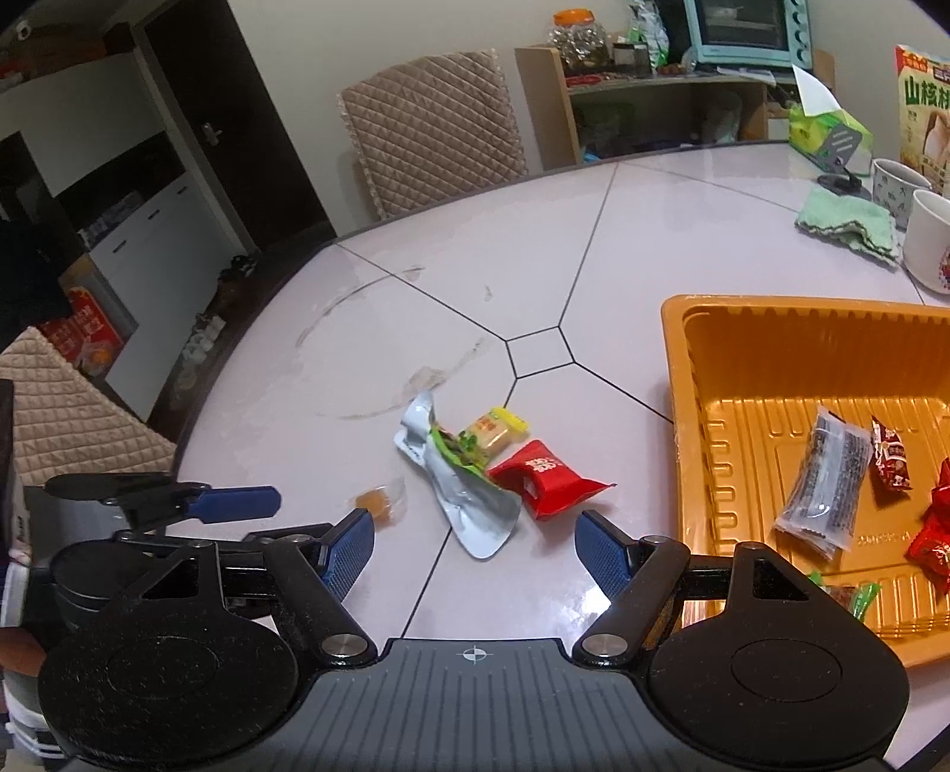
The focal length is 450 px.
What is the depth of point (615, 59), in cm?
80.6
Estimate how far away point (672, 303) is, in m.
0.24
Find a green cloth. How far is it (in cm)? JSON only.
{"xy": [829, 218], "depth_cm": 32.8}
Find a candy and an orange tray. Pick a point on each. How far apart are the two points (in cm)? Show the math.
Candy: at (549, 486), depth: about 22.4 cm
Orange tray: at (753, 366), depth: about 24.1 cm
Difference in the image plane: about 15.4 cm
Depth difference = 24.1 - 22.4 = 1.7 cm
Distance = sqrt(difference in the image plane^2 + depth difference^2) = sqrt(15.4^2 + 1.7^2) = 15.5 cm
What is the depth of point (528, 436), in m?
0.29
